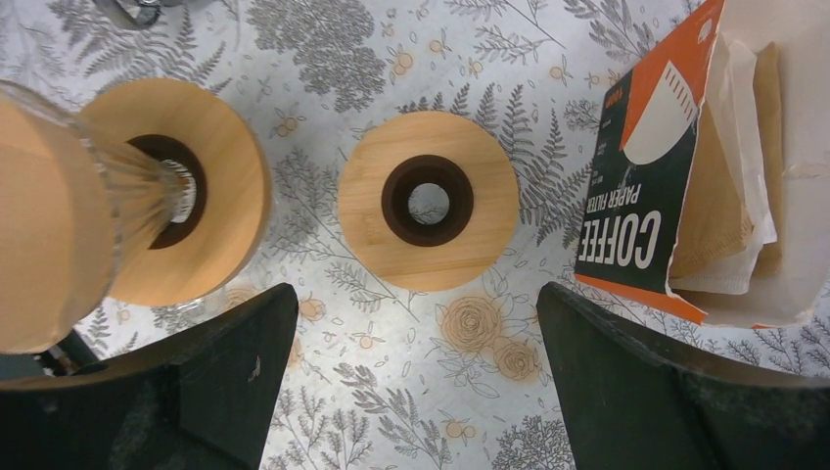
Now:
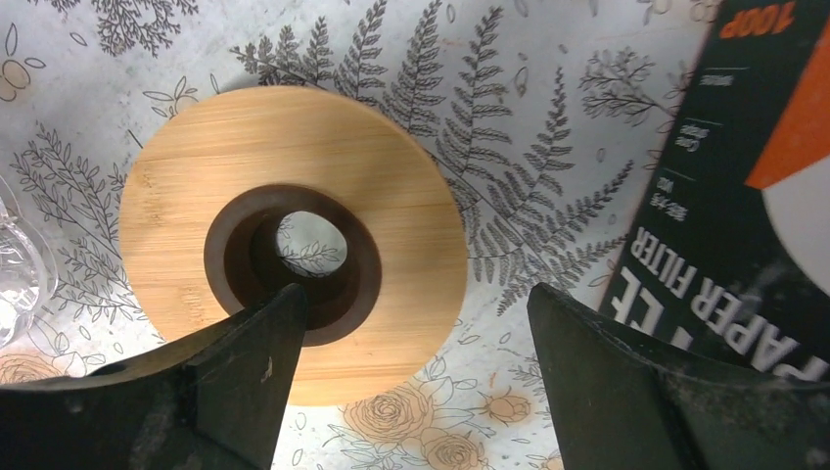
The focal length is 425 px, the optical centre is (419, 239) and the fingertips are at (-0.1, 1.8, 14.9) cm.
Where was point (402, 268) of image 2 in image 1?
[484, 198]
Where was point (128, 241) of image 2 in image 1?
[343, 188]
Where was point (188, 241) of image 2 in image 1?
[374, 187]
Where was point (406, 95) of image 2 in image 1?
[480, 124]
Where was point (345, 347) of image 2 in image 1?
[452, 247]
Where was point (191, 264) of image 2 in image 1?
[373, 200]
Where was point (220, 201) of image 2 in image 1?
[394, 164]
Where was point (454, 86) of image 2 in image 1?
[503, 119]
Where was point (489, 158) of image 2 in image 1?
[523, 153]
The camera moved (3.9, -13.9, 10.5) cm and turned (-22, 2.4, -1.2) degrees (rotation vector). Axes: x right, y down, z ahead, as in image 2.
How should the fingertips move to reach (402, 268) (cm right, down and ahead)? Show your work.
Same point in image 1: (484, 198)
Lens distortion: small
Without the rotation = (484, 198) rotated by (22, -2.4, 1.2) degrees = (475, 20)
Parallax in y = 20 - 268 = -248 px
Pixels from centre = 20 - 239 = -219 px
Depth = (focal length * move down - pixels from centre * move ahead) / parallax = (425 * (-13.9) - (-219) * 10.5) / (-248) = (-5907.5 - (-2299.5)) / (-248) = -3608 / (-248) = 14.5 cm
Right of the camera = (x - centre x) * depth / focal length = (402 - 419) * 14.5 / 425 = -0.6 cm
Down from the camera = (y - centre y) * depth / focal length = (268 - 239) * 14.5 / 425 = 1.0 cm
Offset = (right, down, depth) - fingertips = (-0.6, 1.0, 14.5) - (-0.1, 1.8, 14.9) = (-0.5, -0.8, -0.4) cm
Between the fingers? yes
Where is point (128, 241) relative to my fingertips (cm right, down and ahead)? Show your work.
Same point in image 1: (343, 188)
Lens distortion: small
Without the rotation = (343, 188) rotated by (22, -2.4, 1.2) degrees = (316, 1)
Parallax in y = 1 - 241 = -240 px
Pixels from centre = 1 - 239 = -238 px
Depth = (focal length * move down - pixels from centre * move ahead) / parallax = (425 * (-13.9) - (-238) * 10.5) / (-240) = (-5907.5 - (-2499)) / (-240) = -3408.5 / (-240) = 14.2 cm
Right of the camera = (x - centre x) * depth / focal length = (128 - 419) * 14.2 / 425 = -9.7 cm
Down from the camera = (y - centre y) * depth / focal length = (241 - 239) * 14.2 / 425 = 0.1 cm
Offset = (right, down, depth) - fingertips = (-9.7, 0.1, 14.2) - (-0.1, 1.8, 14.9) = (-9.6, -1.7, -0.7) cm
Between the fingers? no
